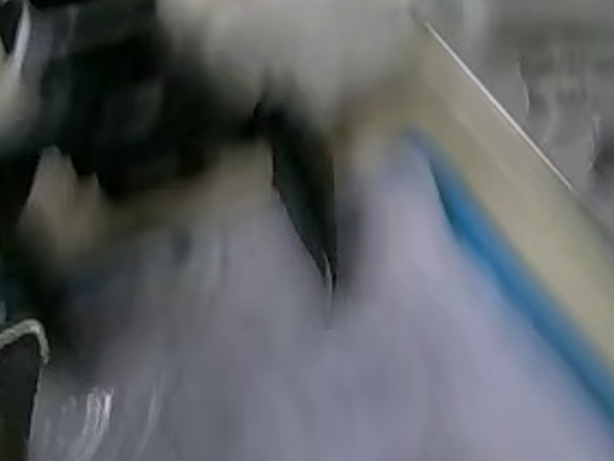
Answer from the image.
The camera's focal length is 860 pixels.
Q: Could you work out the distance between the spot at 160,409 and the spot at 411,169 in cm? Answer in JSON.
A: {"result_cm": 13.1}
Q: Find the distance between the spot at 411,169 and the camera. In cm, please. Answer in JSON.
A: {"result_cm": 31.3}
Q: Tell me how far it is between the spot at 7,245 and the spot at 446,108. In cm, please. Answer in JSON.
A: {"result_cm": 17.5}
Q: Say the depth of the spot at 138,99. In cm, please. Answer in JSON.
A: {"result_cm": 25.2}
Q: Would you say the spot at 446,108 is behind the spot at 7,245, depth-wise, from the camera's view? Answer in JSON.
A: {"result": true}
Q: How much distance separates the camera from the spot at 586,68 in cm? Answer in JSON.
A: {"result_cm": 35.9}
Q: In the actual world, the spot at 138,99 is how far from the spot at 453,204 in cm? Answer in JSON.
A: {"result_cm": 11.2}
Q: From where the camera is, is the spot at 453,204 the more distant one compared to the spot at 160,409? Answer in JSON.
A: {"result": true}
